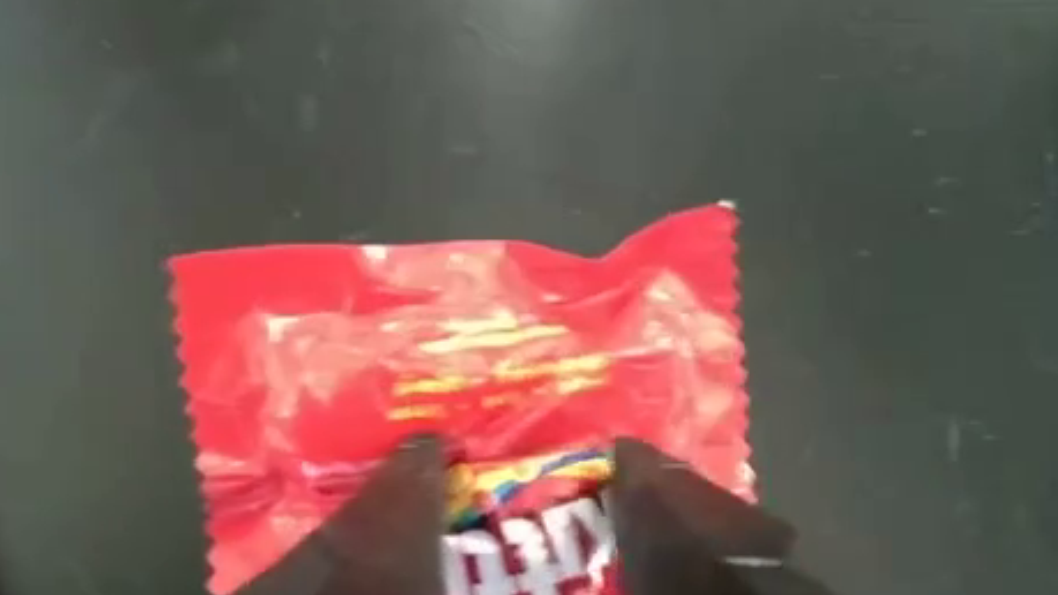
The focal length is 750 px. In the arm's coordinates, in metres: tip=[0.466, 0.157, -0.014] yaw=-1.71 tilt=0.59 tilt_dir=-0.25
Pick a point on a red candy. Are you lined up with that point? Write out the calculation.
Red candy: pixel (462, 407)
Going straight down, the gripper lands at: (519, 482)
Error right in the image ≈ -0.010 m
Error up in the image ≈ 0.009 m
Image right, in the arm's axes = (cos(yaw), sin(yaw)) = (cos(-1.71), sin(-1.71)) = (-0.139, -0.990)
Image up, in the arm's axes = (-sin(yaw), cos(yaw)) = (0.990, -0.139)
Move = error right * image right + error up * image up = -0.010 * (-0.139, -0.990) + 0.009 * (0.990, -0.139) = (0.010, 0.009) m
Target = tip + move = (0.466, 0.157) + (0.010, 0.009) = (0.476, 0.166) m
Length of the move = sqrt(0.010^2 + 0.009^2) = 0.013 m
Lined up (within 0.02 m)? 0.013 < 0.02, so yes
